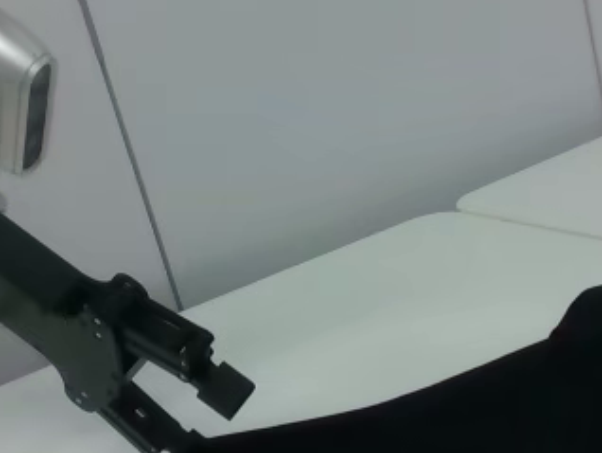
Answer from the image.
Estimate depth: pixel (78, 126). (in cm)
approximately 84.1 cm

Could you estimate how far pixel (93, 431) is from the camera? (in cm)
approximately 65.2 cm

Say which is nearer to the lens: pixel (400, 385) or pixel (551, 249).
pixel (400, 385)

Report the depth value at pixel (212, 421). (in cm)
approximately 62.2 cm

